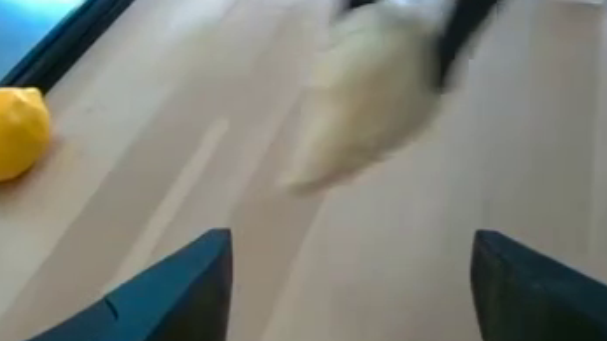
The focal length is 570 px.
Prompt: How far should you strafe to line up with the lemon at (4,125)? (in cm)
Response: 19.9 cm left

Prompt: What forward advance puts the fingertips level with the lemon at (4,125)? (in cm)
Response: 23.9 cm

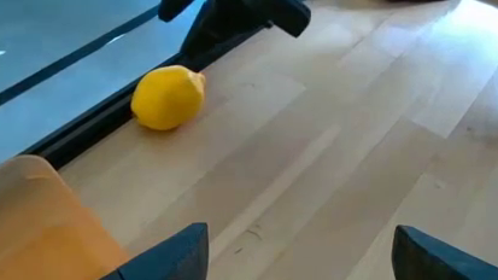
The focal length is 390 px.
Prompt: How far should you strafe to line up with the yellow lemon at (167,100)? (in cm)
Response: 9.2 cm left

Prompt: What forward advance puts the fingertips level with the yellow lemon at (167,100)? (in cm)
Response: 25.3 cm

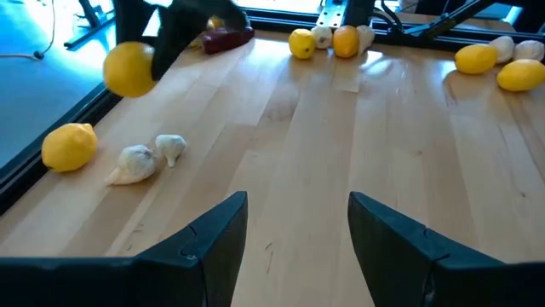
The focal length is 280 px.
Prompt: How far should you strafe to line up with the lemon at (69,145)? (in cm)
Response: 26.5 cm left

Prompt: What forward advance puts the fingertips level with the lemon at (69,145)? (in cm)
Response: 22.4 cm

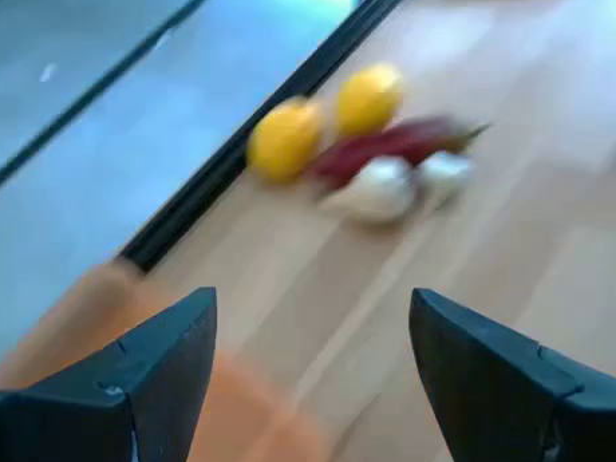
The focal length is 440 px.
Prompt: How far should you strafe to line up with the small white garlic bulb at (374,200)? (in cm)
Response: 5.9 cm right

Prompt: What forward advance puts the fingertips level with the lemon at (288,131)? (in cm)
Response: 25.0 cm

